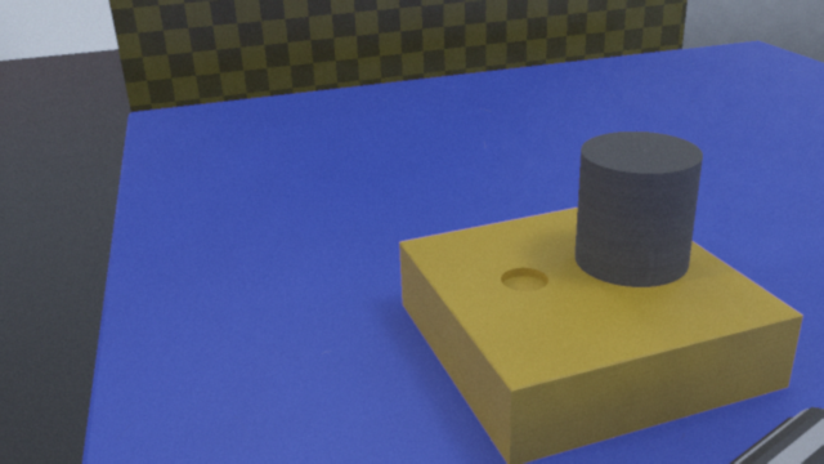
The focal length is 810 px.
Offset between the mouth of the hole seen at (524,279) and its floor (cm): 0.4cm
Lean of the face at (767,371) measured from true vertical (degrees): 0°
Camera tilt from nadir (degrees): 64°
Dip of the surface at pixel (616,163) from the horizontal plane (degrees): 1°
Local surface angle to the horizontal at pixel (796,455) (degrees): 10°
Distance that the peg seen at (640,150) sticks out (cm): 4.4cm
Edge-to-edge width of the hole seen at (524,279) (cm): 1.8cm
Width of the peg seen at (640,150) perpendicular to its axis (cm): 4.2cm
